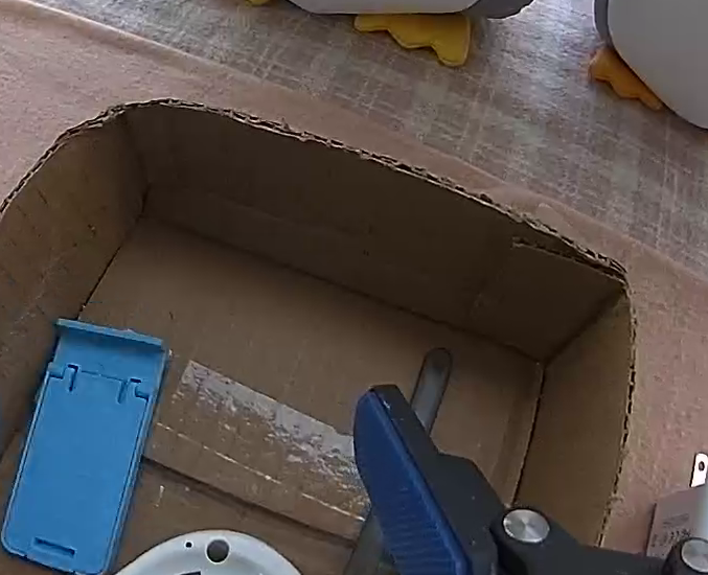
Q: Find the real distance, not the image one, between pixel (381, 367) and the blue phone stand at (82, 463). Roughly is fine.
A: About 10 cm
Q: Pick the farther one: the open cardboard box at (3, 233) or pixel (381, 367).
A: Pixel (381, 367)
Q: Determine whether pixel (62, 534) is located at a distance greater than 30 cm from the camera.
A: No
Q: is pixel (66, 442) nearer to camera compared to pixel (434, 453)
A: No
